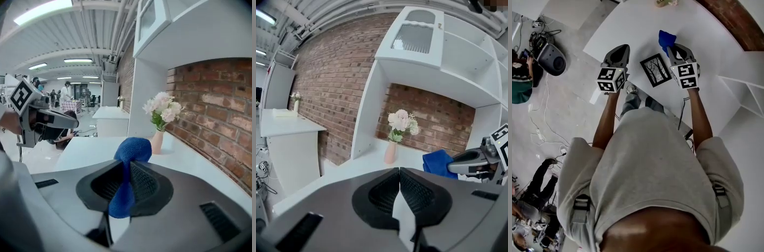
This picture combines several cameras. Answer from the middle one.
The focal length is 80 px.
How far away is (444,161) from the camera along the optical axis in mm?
169

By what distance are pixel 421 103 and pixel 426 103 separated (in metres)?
0.043

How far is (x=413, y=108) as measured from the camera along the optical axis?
578 millimetres

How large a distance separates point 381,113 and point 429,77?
433 mm

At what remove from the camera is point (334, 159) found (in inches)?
33.52

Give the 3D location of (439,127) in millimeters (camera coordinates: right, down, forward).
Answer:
(434, 14, 525)

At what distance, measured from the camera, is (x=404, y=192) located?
83 millimetres

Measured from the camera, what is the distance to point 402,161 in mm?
486

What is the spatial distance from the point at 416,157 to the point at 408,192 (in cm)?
49.3

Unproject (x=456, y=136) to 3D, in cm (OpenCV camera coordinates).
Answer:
(58.2, 8.6, 48.1)

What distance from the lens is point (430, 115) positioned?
54.2 centimetres

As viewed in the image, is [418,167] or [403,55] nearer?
[403,55]

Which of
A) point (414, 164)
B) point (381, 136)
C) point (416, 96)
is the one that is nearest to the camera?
point (414, 164)

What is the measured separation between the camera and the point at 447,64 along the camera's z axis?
0.408m

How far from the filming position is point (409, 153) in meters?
0.518

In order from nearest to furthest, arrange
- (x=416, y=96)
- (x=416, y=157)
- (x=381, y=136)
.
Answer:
(x=416, y=157) < (x=416, y=96) < (x=381, y=136)

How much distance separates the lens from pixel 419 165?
46.2cm

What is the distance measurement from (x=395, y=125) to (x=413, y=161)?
0.334 metres

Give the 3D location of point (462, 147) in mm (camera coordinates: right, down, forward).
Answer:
(656, 182, 462)

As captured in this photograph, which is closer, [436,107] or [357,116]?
[357,116]

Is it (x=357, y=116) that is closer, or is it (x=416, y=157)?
(x=357, y=116)

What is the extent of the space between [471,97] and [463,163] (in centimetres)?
45.6

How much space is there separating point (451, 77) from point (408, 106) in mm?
358
